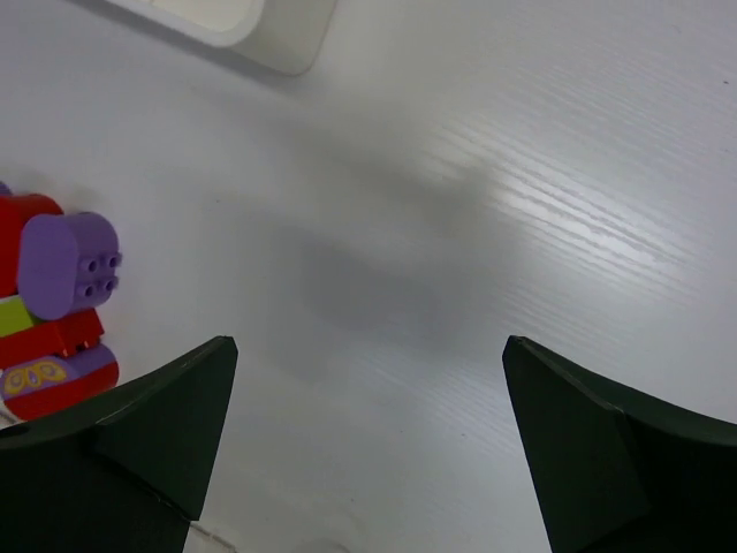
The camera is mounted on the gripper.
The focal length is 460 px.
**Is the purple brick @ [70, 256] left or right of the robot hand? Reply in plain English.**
To reach the purple brick @ [70, 256], the hand has to go left.

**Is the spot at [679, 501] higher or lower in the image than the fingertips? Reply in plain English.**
The spot at [679, 501] is lower in the image.

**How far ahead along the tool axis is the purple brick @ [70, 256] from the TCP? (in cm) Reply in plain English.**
Along the tool axis, the purple brick @ [70, 256] sits beyond the tool tip by 9.9cm.

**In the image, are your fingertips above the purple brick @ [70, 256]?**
No.

